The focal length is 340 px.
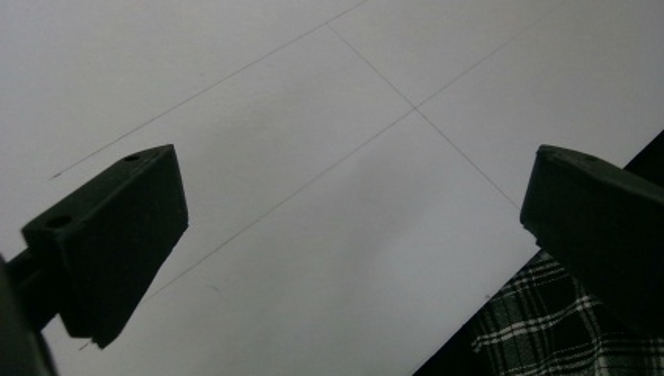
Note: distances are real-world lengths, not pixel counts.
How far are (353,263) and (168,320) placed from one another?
0.096 m

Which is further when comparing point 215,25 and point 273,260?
point 215,25

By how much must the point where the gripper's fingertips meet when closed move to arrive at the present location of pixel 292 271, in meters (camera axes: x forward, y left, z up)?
(0.069, 0.026, -0.048)

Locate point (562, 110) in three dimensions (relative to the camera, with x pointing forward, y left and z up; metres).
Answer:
(0.219, -0.150, 0.051)

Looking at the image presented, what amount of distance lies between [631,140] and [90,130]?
1.103 feet

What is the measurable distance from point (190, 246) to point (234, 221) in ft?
0.085

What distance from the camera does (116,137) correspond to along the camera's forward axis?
0.673ft

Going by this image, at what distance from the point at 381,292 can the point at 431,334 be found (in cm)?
3.1

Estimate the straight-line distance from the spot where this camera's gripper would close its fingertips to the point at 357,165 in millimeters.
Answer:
95

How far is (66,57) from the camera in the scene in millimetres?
227

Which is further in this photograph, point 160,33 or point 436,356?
point 160,33

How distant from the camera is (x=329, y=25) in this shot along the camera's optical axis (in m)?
0.242

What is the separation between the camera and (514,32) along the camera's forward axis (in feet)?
0.798

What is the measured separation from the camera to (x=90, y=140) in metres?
0.204

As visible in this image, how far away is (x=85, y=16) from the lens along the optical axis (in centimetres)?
24.1

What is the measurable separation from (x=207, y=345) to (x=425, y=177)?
0.477ft

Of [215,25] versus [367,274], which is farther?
[215,25]

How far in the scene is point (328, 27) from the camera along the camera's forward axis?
0.242 m

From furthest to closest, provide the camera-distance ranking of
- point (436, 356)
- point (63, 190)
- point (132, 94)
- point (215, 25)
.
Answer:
1. point (215, 25)
2. point (132, 94)
3. point (63, 190)
4. point (436, 356)

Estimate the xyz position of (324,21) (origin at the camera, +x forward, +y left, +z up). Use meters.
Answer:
(0.244, 0.005, 0.120)

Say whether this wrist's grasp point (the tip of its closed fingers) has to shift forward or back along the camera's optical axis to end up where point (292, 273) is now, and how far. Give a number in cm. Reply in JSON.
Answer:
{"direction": "forward", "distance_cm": 6.9}

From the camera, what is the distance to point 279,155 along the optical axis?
20.3 cm

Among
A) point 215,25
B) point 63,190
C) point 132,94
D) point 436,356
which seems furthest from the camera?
point 215,25

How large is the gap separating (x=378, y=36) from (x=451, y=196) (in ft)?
0.412

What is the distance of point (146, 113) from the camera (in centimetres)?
21.2

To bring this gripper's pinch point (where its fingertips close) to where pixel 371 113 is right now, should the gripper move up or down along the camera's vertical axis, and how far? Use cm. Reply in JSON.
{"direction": "up", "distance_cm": 4.3}

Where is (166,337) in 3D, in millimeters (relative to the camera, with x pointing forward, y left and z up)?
(164, 80, -72)
